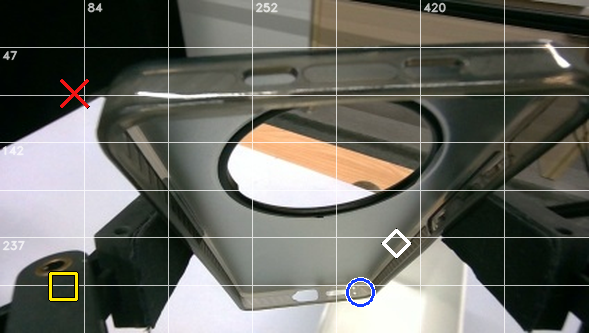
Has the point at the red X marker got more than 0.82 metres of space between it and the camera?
yes
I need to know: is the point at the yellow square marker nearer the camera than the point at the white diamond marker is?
yes
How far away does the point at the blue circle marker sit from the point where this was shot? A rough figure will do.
0.16 metres
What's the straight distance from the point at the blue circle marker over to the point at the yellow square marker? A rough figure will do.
0.14 metres
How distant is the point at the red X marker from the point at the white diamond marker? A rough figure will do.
1.42 metres
